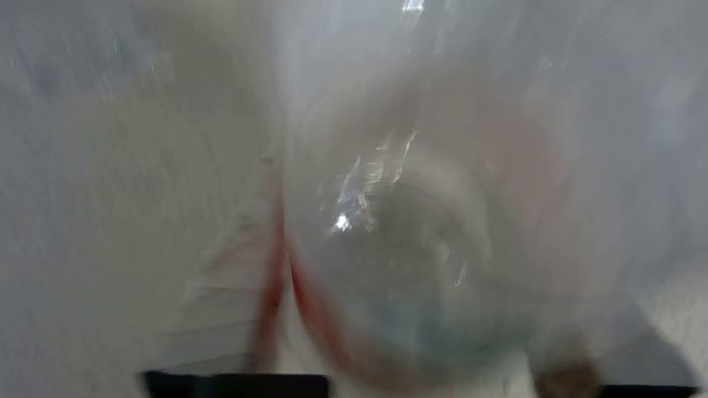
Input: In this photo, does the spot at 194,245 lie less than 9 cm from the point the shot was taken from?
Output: No.
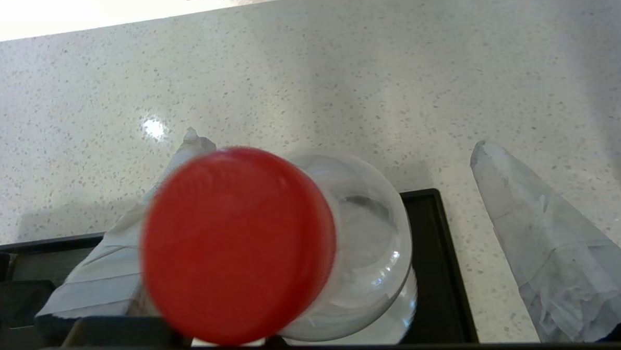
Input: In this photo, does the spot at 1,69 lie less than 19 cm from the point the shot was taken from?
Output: No.
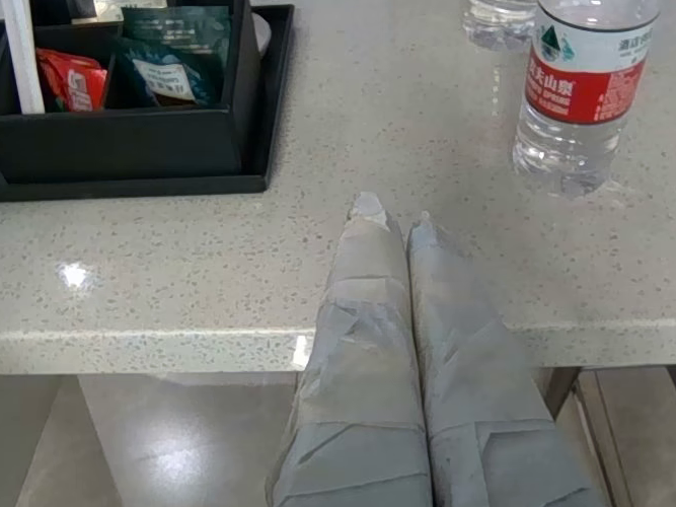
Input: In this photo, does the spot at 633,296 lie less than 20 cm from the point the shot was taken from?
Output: No.
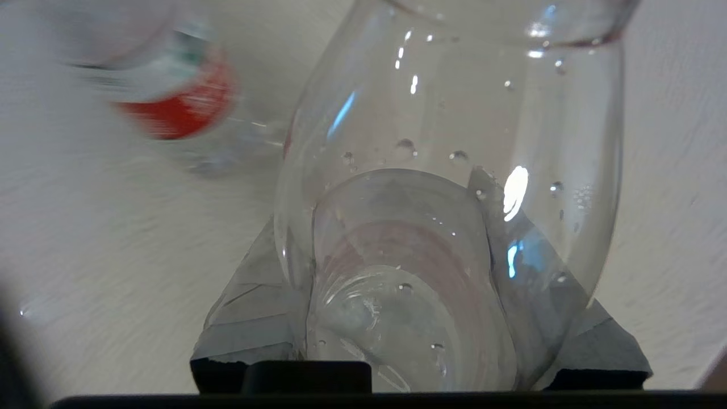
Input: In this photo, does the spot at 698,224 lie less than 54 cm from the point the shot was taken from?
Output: Yes.
